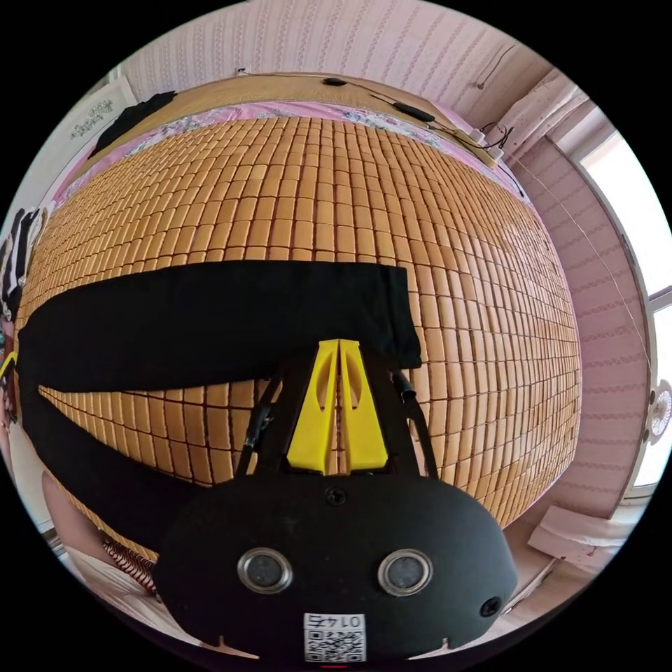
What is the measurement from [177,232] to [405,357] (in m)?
0.319

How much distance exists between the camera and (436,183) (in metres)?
0.276

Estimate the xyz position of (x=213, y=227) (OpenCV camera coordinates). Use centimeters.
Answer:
(-15.5, -14.1, 19.1)

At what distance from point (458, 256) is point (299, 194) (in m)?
0.243

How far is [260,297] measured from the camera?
0.588 ft

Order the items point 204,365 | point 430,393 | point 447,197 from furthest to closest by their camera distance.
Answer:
1. point 447,197
2. point 430,393
3. point 204,365

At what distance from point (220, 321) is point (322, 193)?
21.2 cm

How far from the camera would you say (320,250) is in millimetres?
209

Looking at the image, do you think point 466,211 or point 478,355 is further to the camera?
point 466,211

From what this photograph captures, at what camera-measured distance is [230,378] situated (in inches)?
6.43

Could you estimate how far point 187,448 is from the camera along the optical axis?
145 mm

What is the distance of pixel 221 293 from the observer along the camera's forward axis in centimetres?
17.3

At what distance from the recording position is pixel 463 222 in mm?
265

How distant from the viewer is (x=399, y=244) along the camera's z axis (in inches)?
9.04

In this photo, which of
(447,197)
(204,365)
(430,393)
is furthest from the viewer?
(447,197)

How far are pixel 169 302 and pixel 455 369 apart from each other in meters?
0.330

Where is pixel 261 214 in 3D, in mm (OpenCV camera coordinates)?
(-94, -157, 203)

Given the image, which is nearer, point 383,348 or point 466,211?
point 383,348

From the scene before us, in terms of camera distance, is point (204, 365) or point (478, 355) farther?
point (478, 355)

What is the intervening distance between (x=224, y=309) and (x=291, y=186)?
0.636 feet

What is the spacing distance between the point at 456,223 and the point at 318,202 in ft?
0.754

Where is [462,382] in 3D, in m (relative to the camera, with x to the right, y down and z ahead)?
(0.151, 0.049, 0.209)

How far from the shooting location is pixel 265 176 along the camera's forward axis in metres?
0.216
